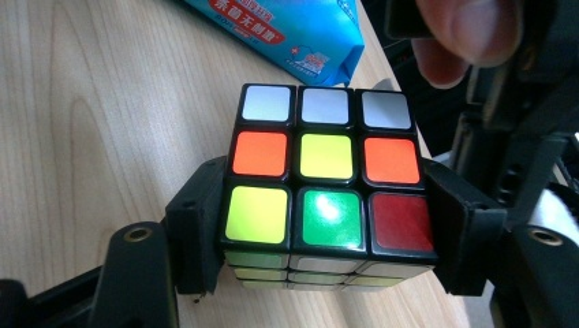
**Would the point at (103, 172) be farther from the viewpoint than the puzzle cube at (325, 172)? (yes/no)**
Yes.

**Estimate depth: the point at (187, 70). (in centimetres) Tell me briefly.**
Its depth is about 17.9 cm.

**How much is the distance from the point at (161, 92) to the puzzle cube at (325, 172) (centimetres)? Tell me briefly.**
My estimate is 12.3 cm.

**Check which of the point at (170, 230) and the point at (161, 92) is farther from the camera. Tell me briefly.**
The point at (161, 92), by depth.

